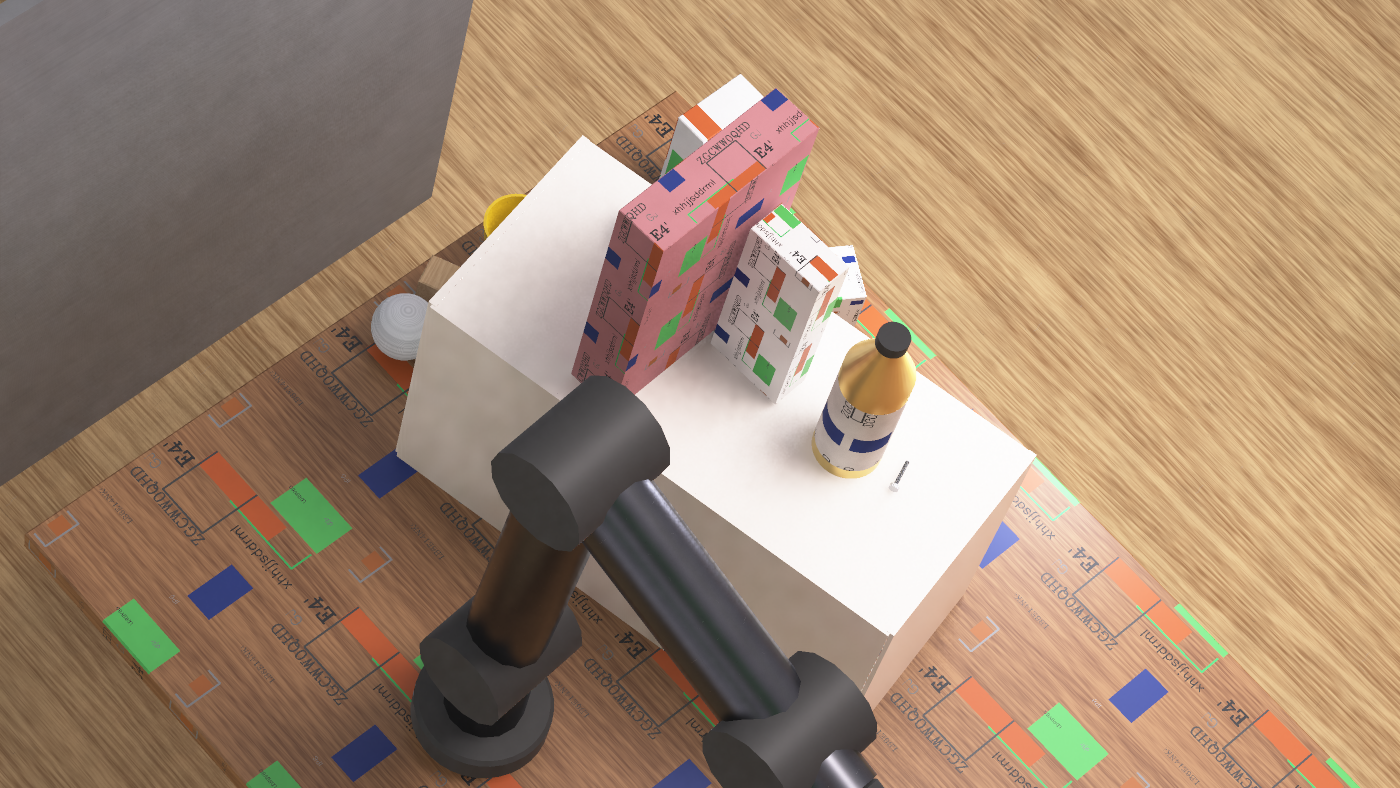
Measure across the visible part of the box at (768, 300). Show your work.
Real size ~ 9.6 cm
Edges: (731, 285), (826, 323)
Size in the image = sqrt((826 - 731)**2 + (323 - 285)**2) = 102 px
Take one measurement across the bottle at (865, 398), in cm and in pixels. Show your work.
Real size ~ 6.7 cm
Edges: (833, 384), (901, 414)
Size in the image = sqrt((901 - 833)**2 + (414 - 384)**2) = 74 px
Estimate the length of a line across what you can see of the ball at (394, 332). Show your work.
Real size ~ 6.4 cm
Edges: (389, 356), (404, 293)
Size in the image = sqrt((404 - 389)**2 + (356 - 293)**2) = 65 px
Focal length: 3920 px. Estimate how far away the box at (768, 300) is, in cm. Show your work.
Depth = focal length * real size / size in the image = 3920 * 9.6 / 102 = 368.9 cm
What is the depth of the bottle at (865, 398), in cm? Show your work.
Depth = focal length * real size / size in the image = 3920 * 6.7 / 74 = 354.9 cm
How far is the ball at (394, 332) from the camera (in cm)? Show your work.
Depth = focal length * real size / size in the image = 3920 * 6.4 / 65 = 386.0 cm
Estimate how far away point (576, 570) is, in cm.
337.5
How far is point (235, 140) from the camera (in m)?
4.195
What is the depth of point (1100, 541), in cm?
394.0
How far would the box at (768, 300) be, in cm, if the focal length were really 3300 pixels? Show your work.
Depth = focal length * real size / size in the image = 3300 * 9.6 / 102 = 310.6 cm
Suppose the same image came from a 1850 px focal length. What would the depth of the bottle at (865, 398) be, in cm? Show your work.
Depth = focal length * real size / size in the image = 1850 * 6.7 / 74 = 167.5 cm
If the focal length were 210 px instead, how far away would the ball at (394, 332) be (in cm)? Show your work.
Depth = focal length * real size / size in the image = 210 * 6.4 / 65 = 20.7 cm
